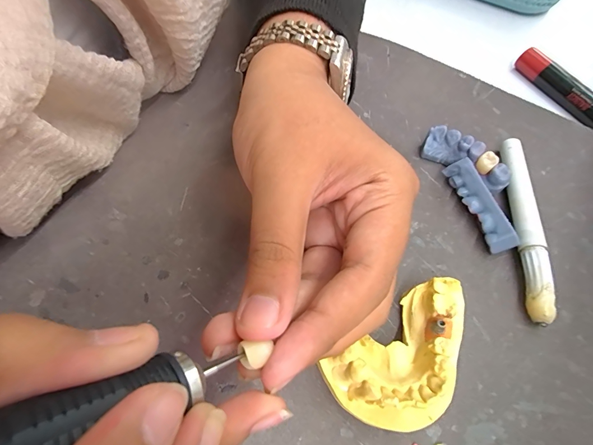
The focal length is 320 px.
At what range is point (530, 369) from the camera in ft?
0.47

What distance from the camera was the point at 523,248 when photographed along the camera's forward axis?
16.0 centimetres

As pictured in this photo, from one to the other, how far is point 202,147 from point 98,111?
54 millimetres

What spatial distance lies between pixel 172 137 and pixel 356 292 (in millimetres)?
156

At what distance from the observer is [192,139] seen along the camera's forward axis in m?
0.20

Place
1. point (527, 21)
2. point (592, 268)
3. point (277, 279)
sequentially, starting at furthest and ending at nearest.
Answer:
point (527, 21)
point (592, 268)
point (277, 279)

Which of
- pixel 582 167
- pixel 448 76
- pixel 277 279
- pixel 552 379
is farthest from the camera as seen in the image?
pixel 448 76

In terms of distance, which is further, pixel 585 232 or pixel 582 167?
pixel 582 167

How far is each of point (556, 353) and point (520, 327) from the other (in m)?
0.02

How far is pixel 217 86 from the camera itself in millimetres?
218

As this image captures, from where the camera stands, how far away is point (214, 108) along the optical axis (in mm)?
208

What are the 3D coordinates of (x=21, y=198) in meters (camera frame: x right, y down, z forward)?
(-0.112, -0.010, 0.132)

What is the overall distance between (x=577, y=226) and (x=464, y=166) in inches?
2.84

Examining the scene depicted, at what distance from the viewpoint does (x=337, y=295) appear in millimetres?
93

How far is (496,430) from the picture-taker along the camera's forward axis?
13.2 centimetres

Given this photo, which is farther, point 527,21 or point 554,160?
point 527,21

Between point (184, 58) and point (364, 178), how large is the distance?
129mm

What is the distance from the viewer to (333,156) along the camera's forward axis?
113 millimetres

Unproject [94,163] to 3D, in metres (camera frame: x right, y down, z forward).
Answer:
(-0.100, -0.029, 0.159)

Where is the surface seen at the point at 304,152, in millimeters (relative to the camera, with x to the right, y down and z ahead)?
(3, -24, 110)

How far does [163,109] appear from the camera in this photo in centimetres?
20.5

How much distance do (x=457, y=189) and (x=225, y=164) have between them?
0.13m

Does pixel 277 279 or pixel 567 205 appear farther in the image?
pixel 567 205
